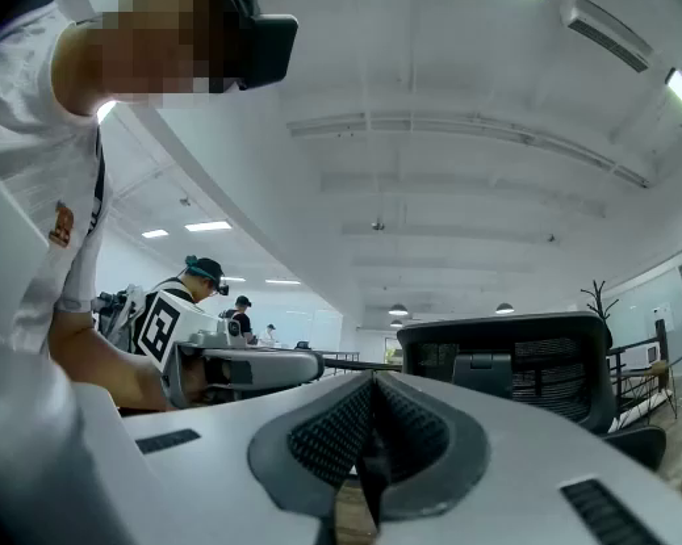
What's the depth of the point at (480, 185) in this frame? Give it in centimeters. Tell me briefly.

Looking through the camera, the point at (480, 185) is about 305.9 cm away.

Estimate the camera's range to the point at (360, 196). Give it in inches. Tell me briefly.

The z-distance from the camera to the point at (360, 196) is 150.6 in.

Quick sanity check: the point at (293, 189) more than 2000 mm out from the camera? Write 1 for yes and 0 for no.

1

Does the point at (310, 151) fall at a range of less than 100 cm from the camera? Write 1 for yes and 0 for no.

0

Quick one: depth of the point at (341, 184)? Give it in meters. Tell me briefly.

Seen from the camera, the point at (341, 184) lies at a depth of 3.659 m.

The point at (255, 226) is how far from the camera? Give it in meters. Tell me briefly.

The camera is separated from the point at (255, 226) by 2.578 m.

